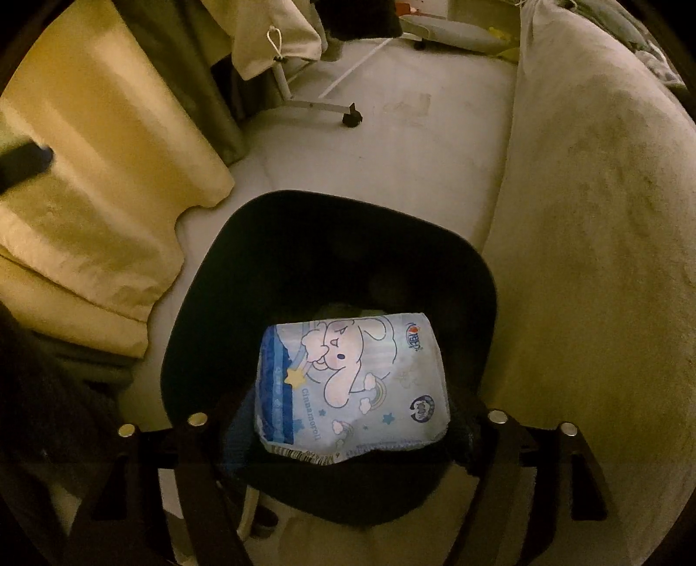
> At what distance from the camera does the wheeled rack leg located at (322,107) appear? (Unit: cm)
56.7 cm
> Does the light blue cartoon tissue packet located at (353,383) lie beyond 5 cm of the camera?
yes
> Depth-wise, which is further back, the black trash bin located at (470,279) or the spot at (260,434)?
the black trash bin located at (470,279)
